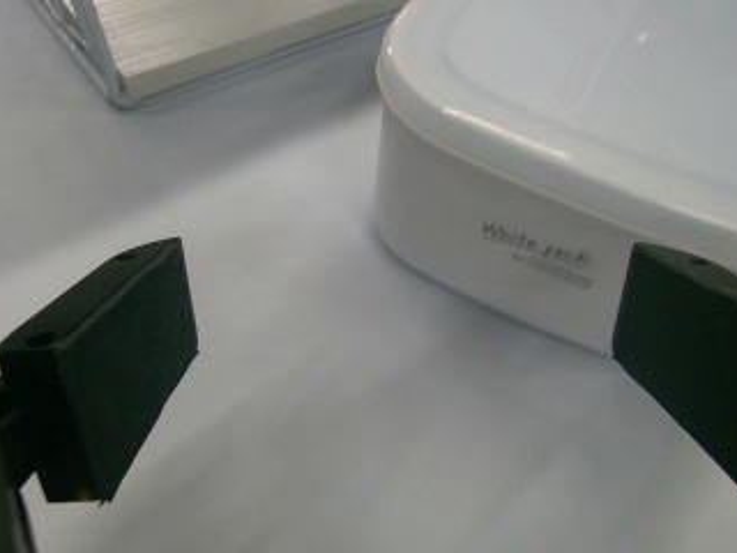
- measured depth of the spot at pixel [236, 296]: 14.6 cm
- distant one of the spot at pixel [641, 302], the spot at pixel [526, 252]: the spot at pixel [526, 252]
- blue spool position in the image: not in the image
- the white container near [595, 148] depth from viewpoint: 10.6 cm
